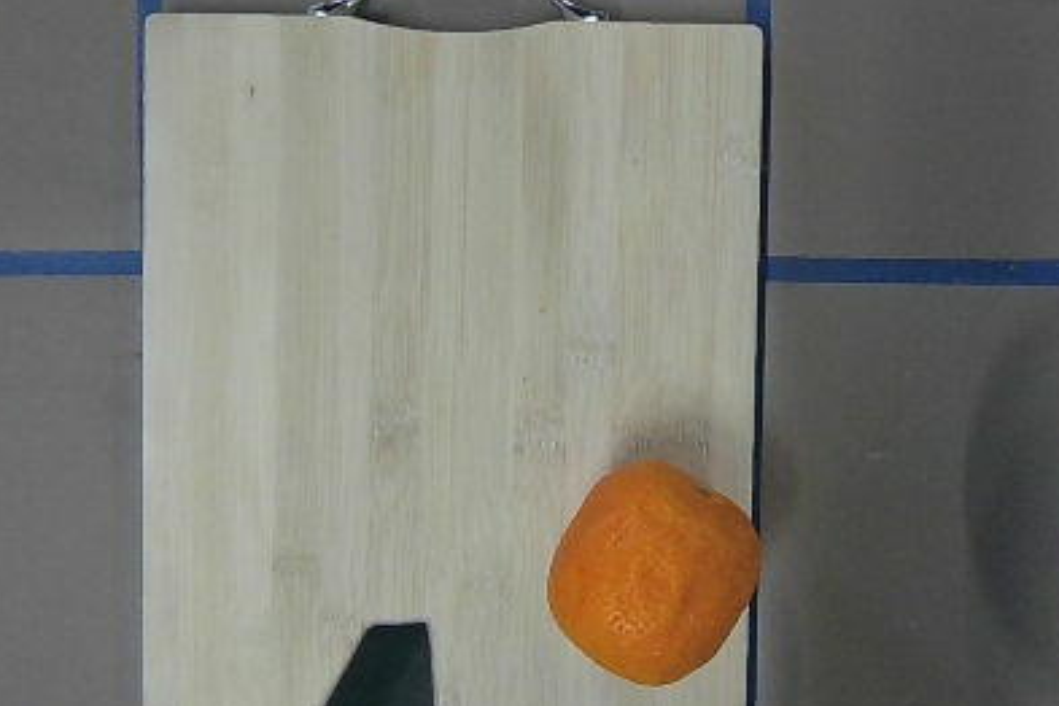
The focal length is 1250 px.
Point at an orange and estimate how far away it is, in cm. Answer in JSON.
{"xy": [656, 572], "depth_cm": 42.8}
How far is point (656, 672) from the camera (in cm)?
43.2
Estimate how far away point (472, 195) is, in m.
0.486
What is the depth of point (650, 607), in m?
0.426
